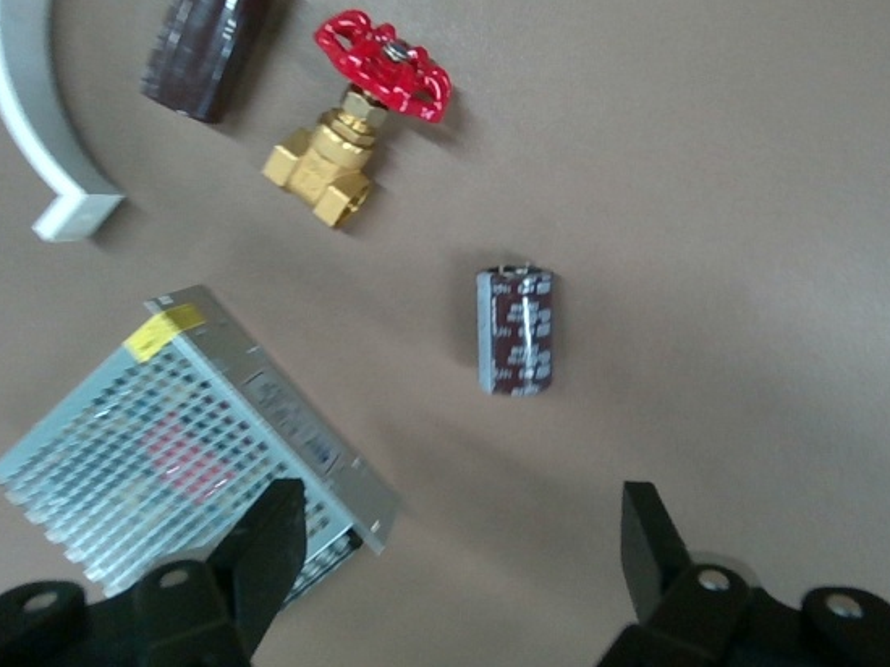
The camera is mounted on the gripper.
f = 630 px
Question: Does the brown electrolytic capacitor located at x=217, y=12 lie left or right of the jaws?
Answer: Left

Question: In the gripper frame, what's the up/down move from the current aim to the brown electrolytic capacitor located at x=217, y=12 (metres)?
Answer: Up 0.16 metres

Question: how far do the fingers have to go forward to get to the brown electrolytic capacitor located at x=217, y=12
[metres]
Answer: About 0.08 metres

